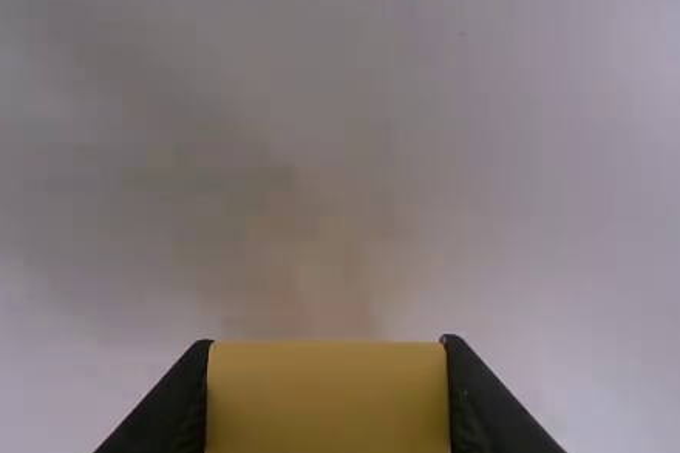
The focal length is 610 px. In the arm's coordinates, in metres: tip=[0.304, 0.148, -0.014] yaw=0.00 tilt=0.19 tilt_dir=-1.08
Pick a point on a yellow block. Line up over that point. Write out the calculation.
Yellow block: pixel (328, 430)
Going straight down, the gripper lands at: (326, 371)
Offset right in the image ≈ -0.001 m
Offset up in the image ≈ 0.006 m (measured parallel to the ground, though from here the point appears below the landing spot)
Image right, in the arm's axes = (cos(yaw), sin(yaw)) = (cos(0.00), sin(0.00)) = (1.000, 0.000)
Image up, in the arm's axes = (-sin(yaw), cos(yaw)) = (0.000, 1.000)
Move = offset right · image right + offset up · image up = -0.001 · (1.000, 0.000) + 0.006 · (0.000, 1.000) = (-0.001, 0.006) m
Goal = tip + move = (0.304, 0.148) + (-0.001, 0.006) = (0.303, 0.154) m
Length of the move = √((-0.001)² + 0.006²) = 0.006 m
Already lined up (within 0.02 m)? 0.006 < 0.02, so yes
